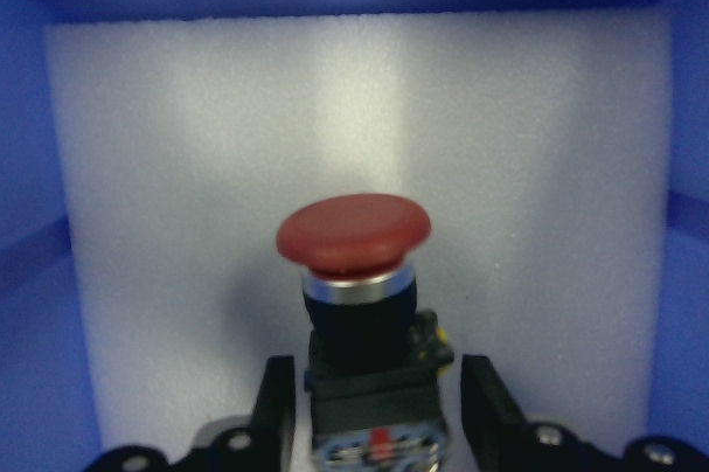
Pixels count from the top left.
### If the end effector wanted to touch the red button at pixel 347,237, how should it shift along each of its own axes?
1.0 cm to the left, 5.1 cm up, 2.6 cm back

